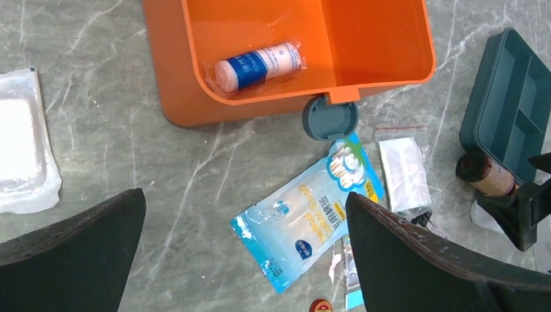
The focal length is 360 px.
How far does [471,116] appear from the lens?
51.6cm

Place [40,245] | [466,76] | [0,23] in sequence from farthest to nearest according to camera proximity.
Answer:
[466,76]
[0,23]
[40,245]

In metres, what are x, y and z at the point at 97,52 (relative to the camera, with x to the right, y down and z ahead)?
(-0.152, -0.088, 0.294)

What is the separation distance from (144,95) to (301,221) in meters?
0.196

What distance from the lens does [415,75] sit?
32.6 centimetres

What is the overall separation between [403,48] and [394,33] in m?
0.018

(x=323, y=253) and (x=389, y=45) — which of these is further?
(x=323, y=253)

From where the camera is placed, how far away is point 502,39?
545 mm

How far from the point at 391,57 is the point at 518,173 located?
377mm

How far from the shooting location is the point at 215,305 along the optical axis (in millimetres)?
329

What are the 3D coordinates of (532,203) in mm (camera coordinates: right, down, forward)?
(248, 46, 351)

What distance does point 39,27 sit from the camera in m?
0.274

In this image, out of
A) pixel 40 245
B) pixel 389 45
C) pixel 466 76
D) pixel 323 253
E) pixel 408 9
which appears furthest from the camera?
pixel 466 76

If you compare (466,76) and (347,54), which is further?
(466,76)

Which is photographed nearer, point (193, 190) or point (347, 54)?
point (193, 190)

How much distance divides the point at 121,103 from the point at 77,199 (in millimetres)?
88

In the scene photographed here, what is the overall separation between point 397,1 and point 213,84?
0.187 meters

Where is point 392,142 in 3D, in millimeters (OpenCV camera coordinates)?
(146, -17, 450)

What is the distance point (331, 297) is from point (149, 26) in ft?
1.085

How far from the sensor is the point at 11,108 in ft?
0.812

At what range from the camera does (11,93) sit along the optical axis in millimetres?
253

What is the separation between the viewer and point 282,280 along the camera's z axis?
0.361m

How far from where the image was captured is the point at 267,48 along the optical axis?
0.342 metres
